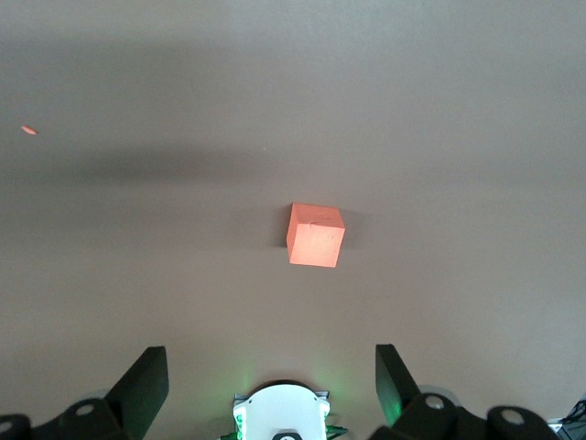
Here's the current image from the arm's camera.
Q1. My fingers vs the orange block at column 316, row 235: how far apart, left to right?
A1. right: 4.0cm

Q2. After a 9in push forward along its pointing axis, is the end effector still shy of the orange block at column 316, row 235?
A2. yes

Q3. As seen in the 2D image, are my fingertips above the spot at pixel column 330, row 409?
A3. yes

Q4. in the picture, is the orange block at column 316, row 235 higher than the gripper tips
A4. yes

